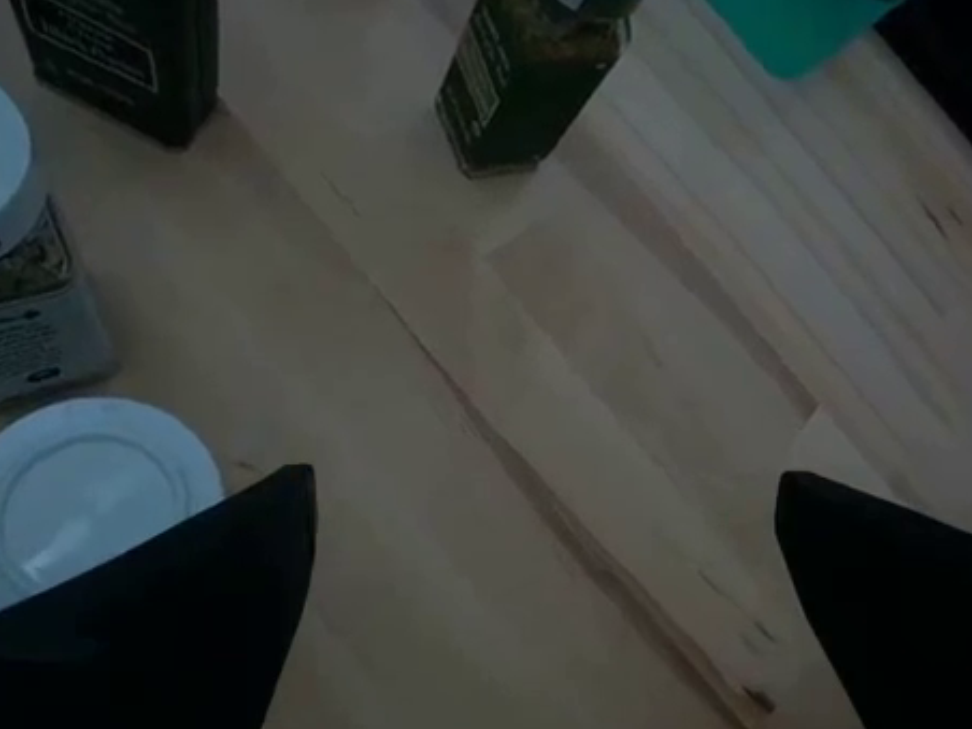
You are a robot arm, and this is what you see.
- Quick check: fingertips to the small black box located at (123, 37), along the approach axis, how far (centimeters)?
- 14.2 cm ahead.
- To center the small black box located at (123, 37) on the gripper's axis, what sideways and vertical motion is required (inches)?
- It's 4.9 in left and 3.1 in up.
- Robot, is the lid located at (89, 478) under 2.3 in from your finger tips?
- No
